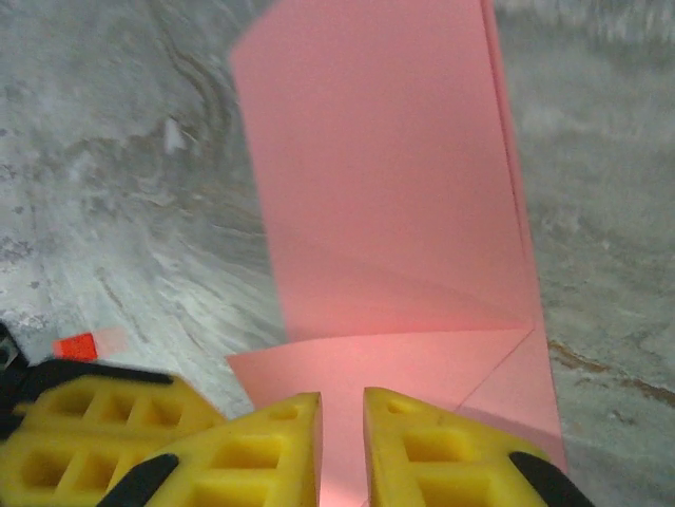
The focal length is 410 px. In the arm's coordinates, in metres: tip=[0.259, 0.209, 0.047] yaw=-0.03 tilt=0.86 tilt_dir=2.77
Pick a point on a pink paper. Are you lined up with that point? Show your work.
Pink paper: at (380, 190)
Spot straight below the gripper: (433, 362)
Error right in the image ~ -0.018 m
Error up in the image ~ 0.048 m
Image right, in the arm's axes = (cos(yaw), sin(yaw)) = (cos(-0.03), sin(-0.03)) = (1.000, -0.030)
Image up, in the arm's axes = (-sin(yaw), cos(yaw)) = (0.030, 1.000)
Move = error right * image right + error up * image up = -0.018 * (1.000, -0.030) + 0.048 * (0.030, 1.000) = (-0.017, 0.049) m
New position = tip + move = (0.259, 0.209) + (-0.017, 0.049) = (0.242, 0.258) m
Distance to move = sqrt((-0.017)**2 + 0.049**2) = 0.052 m
Lined up (within 0.02 m)? 0.052 >= 0.02, so no
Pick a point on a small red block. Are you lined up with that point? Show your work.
Small red block: at (77, 344)
Spot straight below the gripper: (433, 362)
Error right in the image ~ -0.427 m
Error up in the image ~ -0.117 m (as if seen from straight overhead; perspective puts the point's pixel above the landing spot)
Image right, in the arm's axes = (cos(yaw), sin(yaw)) = (cos(-0.03), sin(-0.03)) = (1.000, -0.030)
Image up, in the arm's axes = (-sin(yaw), cos(yaw)) = (0.030, 1.000)
Move = error right * image right + error up * image up = -0.427 * (1.000, -0.030) + (-0.117) * (0.030, 1.000) = (-0.431, -0.104) m
New position = tip + move = (0.259, 0.209) + (-0.431, -0.104) = (-0.172, 0.105) m
Distance to move = sqrt((-0.431)**2 + (-0.104)**2) = 0.443 m
Lined up (within 0.02 m)? 0.443 >= 0.02, so no
